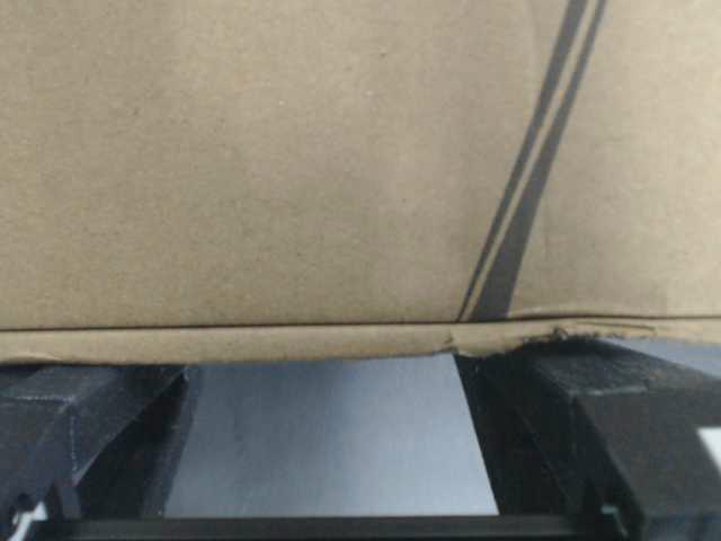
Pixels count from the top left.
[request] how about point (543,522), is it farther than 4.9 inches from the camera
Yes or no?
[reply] No
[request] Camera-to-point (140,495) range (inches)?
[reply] 4.8
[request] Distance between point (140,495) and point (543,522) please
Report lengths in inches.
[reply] 2.8
